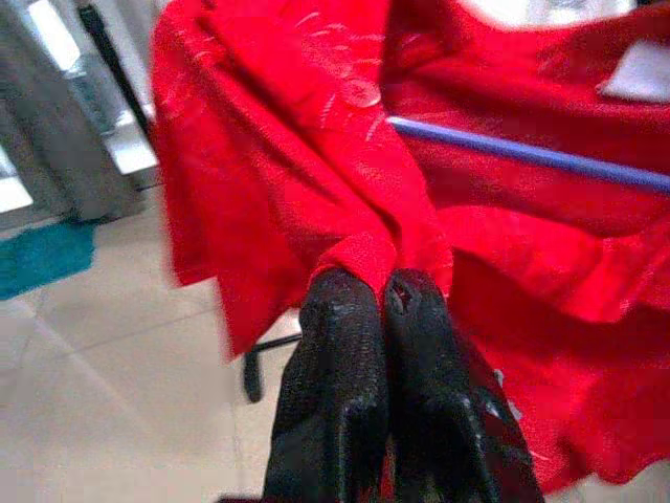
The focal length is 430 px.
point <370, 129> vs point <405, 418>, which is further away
point <370, 129>
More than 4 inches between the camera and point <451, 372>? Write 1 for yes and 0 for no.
0
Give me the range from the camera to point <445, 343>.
3 inches
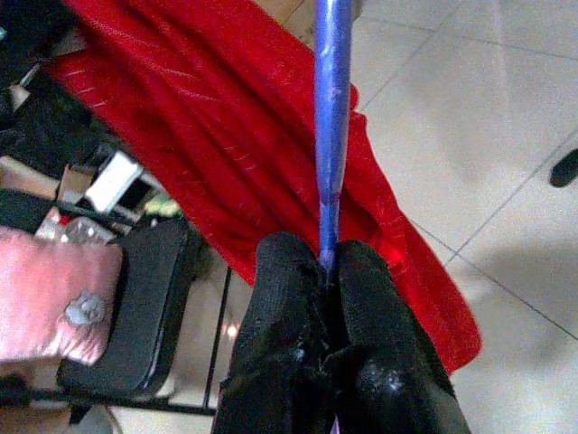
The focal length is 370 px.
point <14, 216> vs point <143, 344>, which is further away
point <14, 216>
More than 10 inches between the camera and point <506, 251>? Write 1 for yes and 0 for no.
1
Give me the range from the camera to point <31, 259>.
29 inches
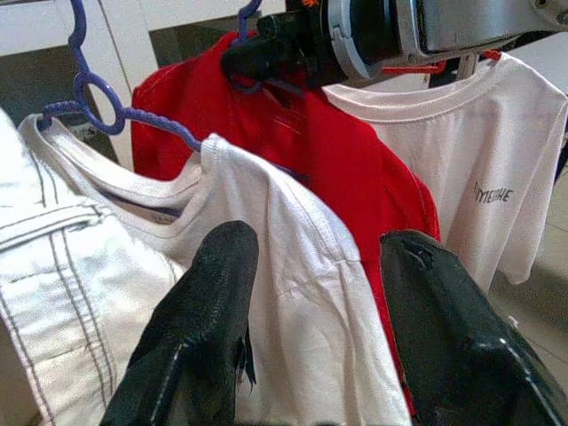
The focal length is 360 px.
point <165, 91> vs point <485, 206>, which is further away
point <485, 206>
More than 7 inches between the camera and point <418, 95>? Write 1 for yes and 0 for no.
1
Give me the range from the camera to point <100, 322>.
7 inches
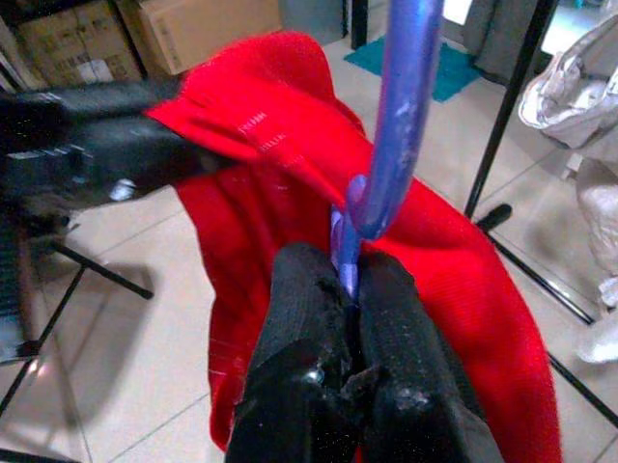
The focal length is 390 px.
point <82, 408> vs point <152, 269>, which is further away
point <152, 269>
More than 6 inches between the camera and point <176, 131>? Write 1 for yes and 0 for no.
0
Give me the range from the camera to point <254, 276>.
6 inches
